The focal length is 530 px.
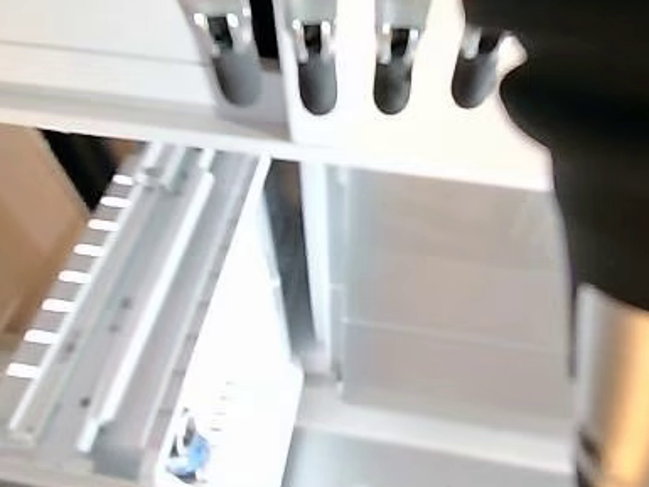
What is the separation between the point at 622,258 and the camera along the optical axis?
6.1cm

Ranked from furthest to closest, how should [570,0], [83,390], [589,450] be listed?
[83,390] > [589,450] > [570,0]

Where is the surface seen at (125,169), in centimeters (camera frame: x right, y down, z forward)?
(-21.6, -8.0, 60.7)

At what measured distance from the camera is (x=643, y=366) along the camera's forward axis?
0.220 feet

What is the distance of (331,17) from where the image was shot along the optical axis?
15.1cm

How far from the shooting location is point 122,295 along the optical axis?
1.502ft

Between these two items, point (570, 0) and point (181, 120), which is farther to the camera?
point (181, 120)

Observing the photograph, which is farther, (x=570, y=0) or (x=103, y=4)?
(x=103, y=4)

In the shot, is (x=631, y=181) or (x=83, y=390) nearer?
(x=631, y=181)

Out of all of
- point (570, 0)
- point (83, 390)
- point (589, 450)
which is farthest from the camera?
point (83, 390)

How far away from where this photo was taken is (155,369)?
1.347 ft

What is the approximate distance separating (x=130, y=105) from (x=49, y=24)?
0.078 m

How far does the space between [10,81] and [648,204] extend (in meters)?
0.554

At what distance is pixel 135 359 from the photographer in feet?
1.379

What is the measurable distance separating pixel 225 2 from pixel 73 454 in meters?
0.346

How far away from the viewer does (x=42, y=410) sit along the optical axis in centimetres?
39.0

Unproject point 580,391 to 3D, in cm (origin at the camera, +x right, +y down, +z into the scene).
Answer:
(4.1, 2.4, 8.1)

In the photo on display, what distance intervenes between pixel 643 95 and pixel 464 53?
109 mm

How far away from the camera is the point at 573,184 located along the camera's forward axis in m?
0.062

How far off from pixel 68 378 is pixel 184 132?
0.698 feet

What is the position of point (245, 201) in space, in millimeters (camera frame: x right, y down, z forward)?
(-76, -41, 526)

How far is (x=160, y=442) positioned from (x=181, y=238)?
0.625 ft

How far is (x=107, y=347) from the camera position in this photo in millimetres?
426
